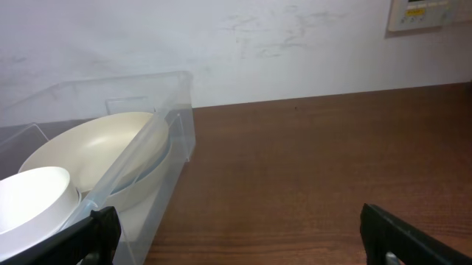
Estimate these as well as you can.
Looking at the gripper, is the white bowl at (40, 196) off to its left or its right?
left
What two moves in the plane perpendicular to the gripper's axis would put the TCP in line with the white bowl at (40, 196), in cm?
left 15.6 centimeters, down 5.5 centimeters
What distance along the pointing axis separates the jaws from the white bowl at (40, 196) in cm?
around 7.8 centimeters
